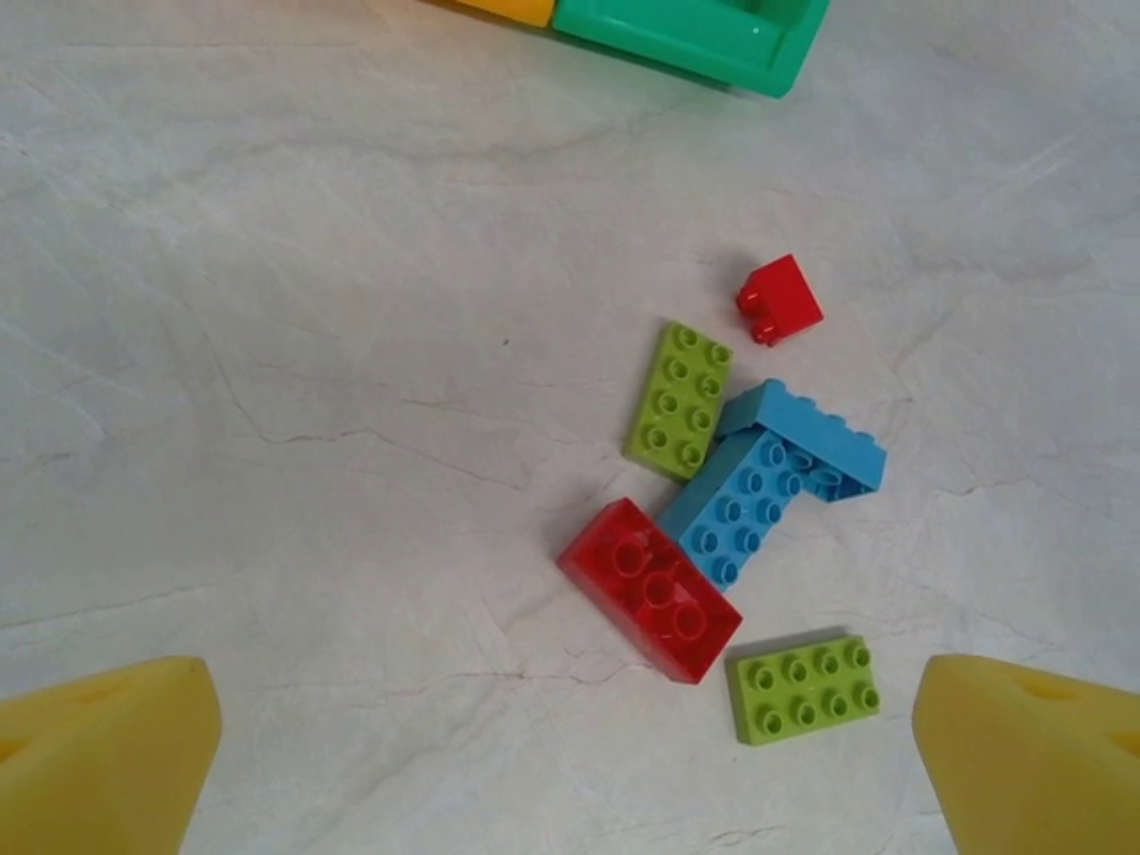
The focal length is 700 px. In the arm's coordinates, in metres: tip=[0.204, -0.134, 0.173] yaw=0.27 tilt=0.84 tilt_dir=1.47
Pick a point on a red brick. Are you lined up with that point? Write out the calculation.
Red brick: at (651, 590)
Spot straight below the gripper: (384, 671)
Offset right in the image ≈ 0.089 m
Offset up in the image ≈ 0.027 m
Image right, in the arm's axes = (cos(yaw), sin(yaw)) = (cos(0.27), sin(0.27)) = (0.964, 0.267)
Image up, in the arm's axes = (-sin(yaw), cos(yaw)) = (-0.267, 0.964)
Move = offset right × image right + offset up × image up = 0.089 × (0.964, 0.267) + 0.027 × (-0.267, 0.964) = (0.079, 0.050) m
Target = tip + move = (0.204, -0.134) + (0.079, 0.050) = (0.283, -0.084) m
Length of the move = √(0.079² + 0.050²) = 0.093 m
Lined up (within 0.02 m)? 0.093 ≥ 0.02, so no
